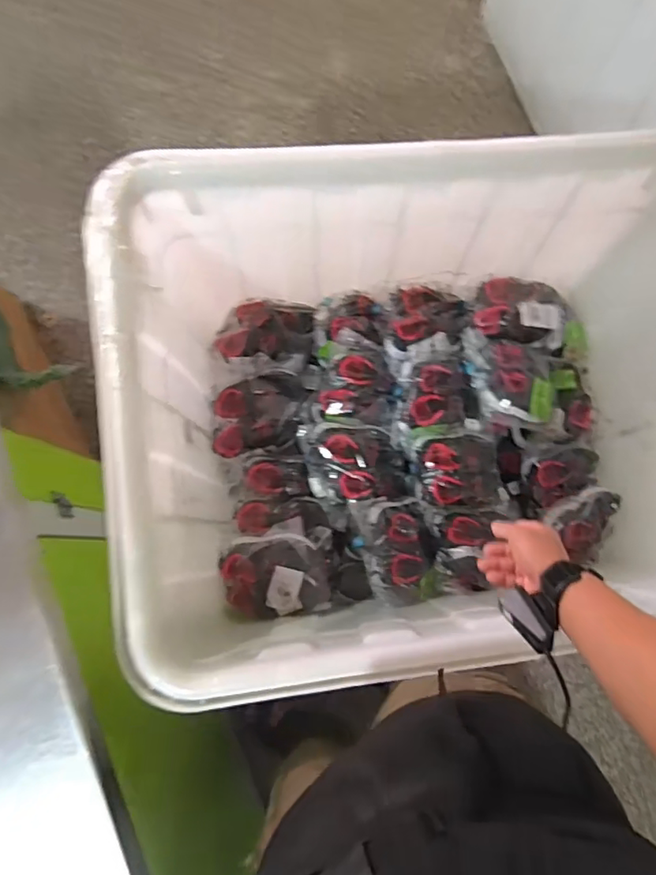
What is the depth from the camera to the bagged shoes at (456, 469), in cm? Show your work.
Edges: (412, 470), (497, 470)
Physical size across the view ≈ 16.7 cm
Size in the image = 497 − 412 = 85 px
Focal length ≈ 560 px
Distance = focal length × physical size / size in the image = 560 × 16.7 / 85 = 110.0 cm
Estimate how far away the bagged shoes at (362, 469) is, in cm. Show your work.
Edges: (305, 461), (404, 461)
Physical size across the view ≈ 19.2 cm
Size in the image = 404 − 305 = 99 px
Distance = focal length × physical size / size in the image = 560 × 19.2 / 99 = 108.6 cm
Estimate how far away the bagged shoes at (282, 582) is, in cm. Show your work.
Edges: (220, 576), (330, 576)
Physical size across the view ≈ 19.9 cm
Size in the image = 330 − 220 = 110 px
Distance = focal length × physical size / size in the image = 560 × 19.9 / 110 = 101.3 cm
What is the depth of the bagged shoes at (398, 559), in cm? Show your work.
Edges: (399, 502), (399, 605)
Physical size across the view ≈ 19.4 cm
Size in the image = 605 − 502 = 103 px
Distance = focal length × physical size / size in the image = 560 × 19.4 / 103 = 105.5 cm
